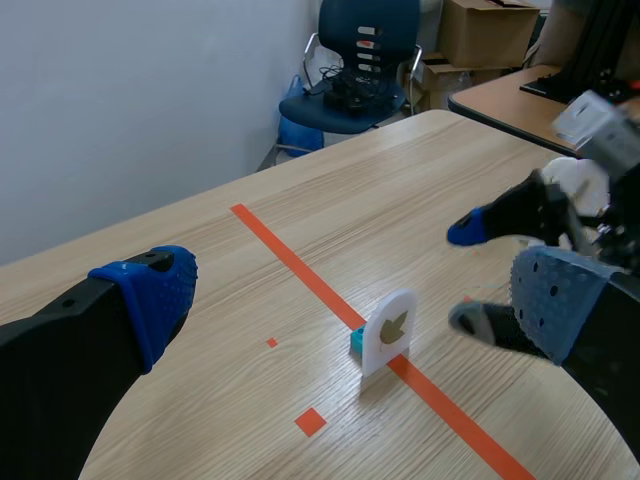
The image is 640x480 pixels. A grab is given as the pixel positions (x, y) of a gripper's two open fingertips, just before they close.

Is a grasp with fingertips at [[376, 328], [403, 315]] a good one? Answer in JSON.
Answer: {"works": false, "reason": "too_narrow"}

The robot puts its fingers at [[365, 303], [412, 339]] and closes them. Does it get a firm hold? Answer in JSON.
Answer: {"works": true}

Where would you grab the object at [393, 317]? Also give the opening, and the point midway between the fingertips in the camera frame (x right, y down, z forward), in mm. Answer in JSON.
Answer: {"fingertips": [[350, 339], [427, 305]], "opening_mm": 80, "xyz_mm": [58, 65, 344]}

